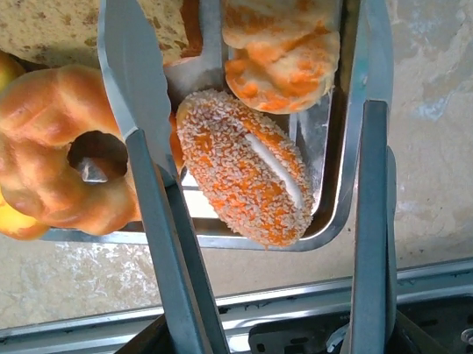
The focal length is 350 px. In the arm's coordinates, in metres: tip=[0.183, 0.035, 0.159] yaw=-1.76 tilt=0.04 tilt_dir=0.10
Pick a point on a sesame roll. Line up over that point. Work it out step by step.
Sesame roll: at (245, 166)
Spot straight below the gripper: (283, 183)
Offset right in the picture ≈ -0.021 m
Offset up in the picture ≈ 0.011 m
Picture right, in the arm's axes = (cos(yaw), sin(yaw)) = (cos(-1.76), sin(-1.76)) = (-0.188, -0.982)
Picture up, in the arm's axes = (-sin(yaw), cos(yaw)) = (0.982, -0.188)
Move = offset right × picture right + offset up × picture up = -0.021 × (-0.188, -0.982) + 0.011 × (0.982, -0.188) = (0.015, 0.019) m
Target = tip + move = (0.183, 0.035) + (0.015, 0.019) = (0.198, 0.054) m
Distance to move = √(0.015² + 0.019²) = 0.024 m
Lined up to begin with (within 0.02 m)? 0.024 ≥ 0.02, so no
